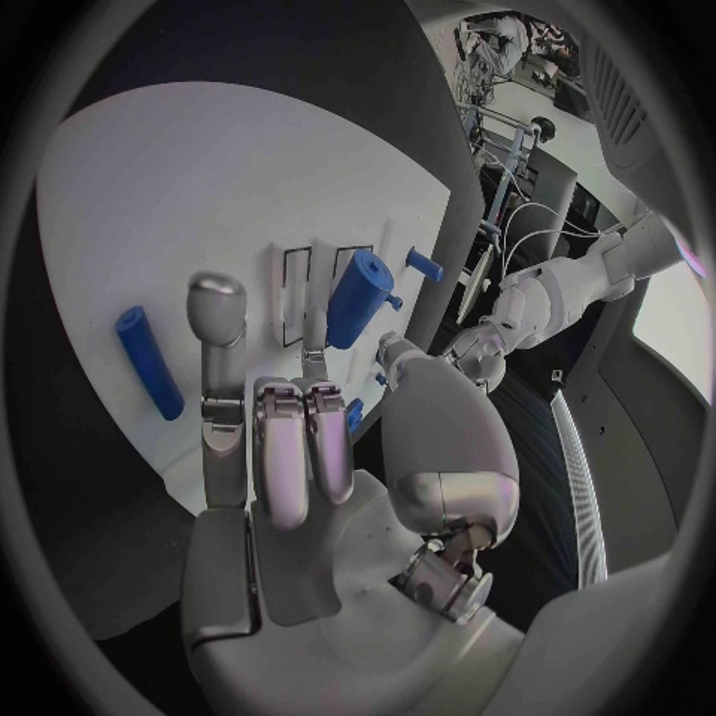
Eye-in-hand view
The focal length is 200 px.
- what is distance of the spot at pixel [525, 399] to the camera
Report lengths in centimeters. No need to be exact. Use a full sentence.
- From the lens, the spot at pixel [525, 399] is about 196 centimeters away.
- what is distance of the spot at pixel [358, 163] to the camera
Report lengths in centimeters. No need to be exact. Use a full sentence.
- From the lens, the spot at pixel [358, 163] is about 12 centimeters away.
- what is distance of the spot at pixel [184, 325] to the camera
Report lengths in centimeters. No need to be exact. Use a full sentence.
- From the lens, the spot at pixel [184, 325] is about 8 centimeters away.
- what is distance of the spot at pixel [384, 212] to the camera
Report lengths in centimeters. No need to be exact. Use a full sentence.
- From the lens, the spot at pixel [384, 212] is about 16 centimeters away.
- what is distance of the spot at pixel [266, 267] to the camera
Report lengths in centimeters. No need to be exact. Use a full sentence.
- From the lens, the spot at pixel [266, 267] is about 10 centimeters away.
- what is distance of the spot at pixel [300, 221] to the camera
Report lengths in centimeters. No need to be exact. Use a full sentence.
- From the lens, the spot at pixel [300, 221] is about 11 centimeters away.
